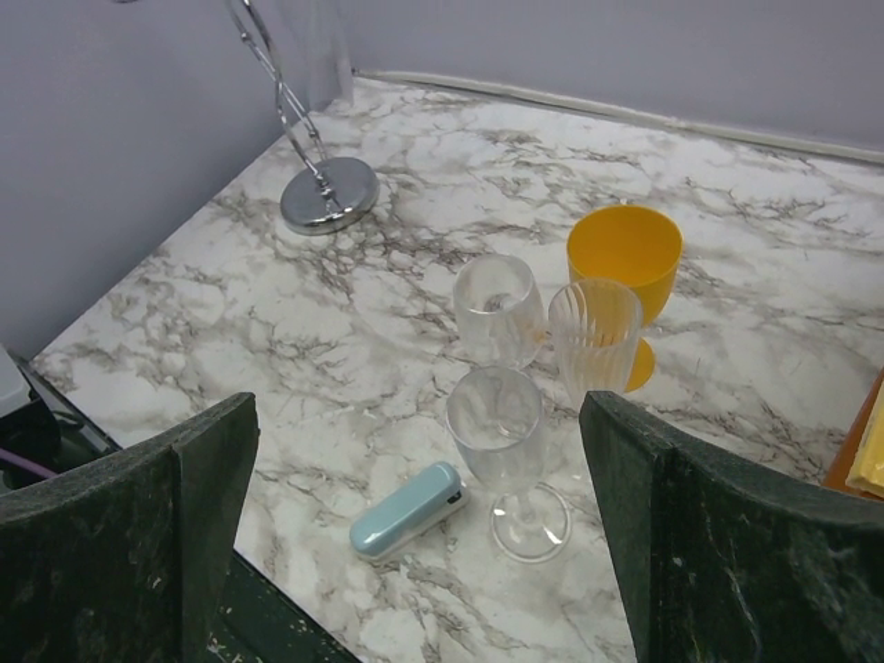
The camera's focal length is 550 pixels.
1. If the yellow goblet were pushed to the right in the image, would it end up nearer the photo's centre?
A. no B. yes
A
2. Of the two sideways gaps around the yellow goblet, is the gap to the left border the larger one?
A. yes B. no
A
